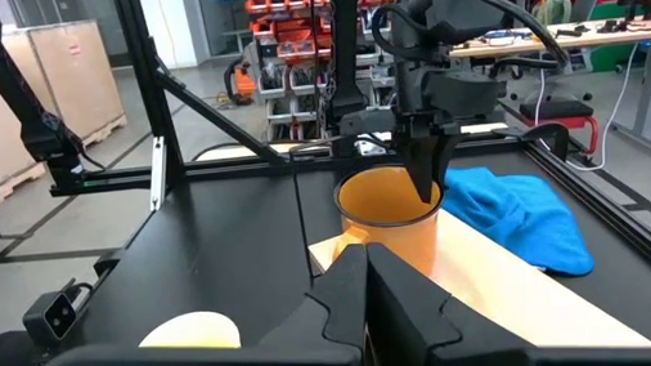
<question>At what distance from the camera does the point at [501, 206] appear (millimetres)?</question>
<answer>590 millimetres.</answer>
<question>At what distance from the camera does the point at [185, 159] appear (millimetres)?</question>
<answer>972 millimetres.</answer>
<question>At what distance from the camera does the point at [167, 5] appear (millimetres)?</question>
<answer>4897 millimetres.</answer>
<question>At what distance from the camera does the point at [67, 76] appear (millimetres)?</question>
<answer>3310 millimetres.</answer>
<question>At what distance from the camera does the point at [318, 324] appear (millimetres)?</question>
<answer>63 millimetres.</answer>
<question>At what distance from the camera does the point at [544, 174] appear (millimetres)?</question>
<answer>703 millimetres.</answer>
